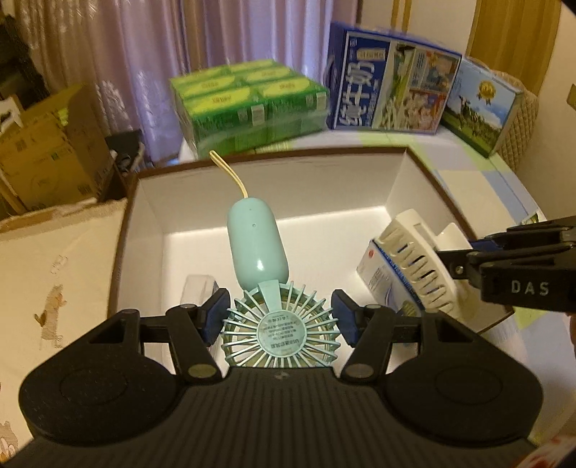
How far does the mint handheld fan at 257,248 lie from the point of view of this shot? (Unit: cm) Roughly 15.3 cm.
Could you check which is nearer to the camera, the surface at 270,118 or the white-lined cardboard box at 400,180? The white-lined cardboard box at 400,180.
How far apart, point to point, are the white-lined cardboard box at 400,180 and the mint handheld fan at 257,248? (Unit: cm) Roughly 27.8 cm.
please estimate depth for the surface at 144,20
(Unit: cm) Roughly 89.9 cm.
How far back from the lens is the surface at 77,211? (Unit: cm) Roughly 74.6 cm.
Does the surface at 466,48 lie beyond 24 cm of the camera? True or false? True.
